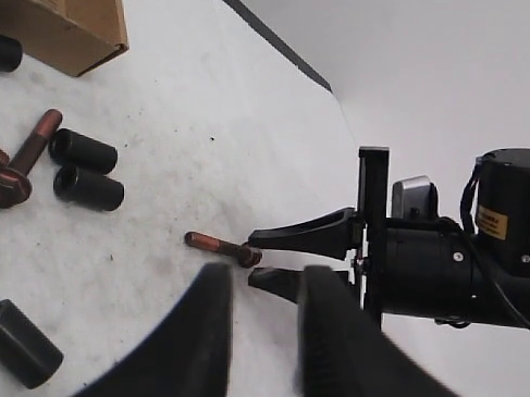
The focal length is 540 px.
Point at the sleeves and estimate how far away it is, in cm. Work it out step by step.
Pixel: (85, 150)
Edge pixels: (50, 141), (115, 166)
Size in the image = sqrt((115 - 50)^2 + (166 - 141)^2) = 70 px
Physical size: about 3.7 cm
Distance from the camera = focal length * physical size / size in the image = 540 * 3.7 / 70 = 28.5 cm
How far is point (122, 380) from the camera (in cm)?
7.3
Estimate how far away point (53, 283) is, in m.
0.252
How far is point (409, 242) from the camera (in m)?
0.339
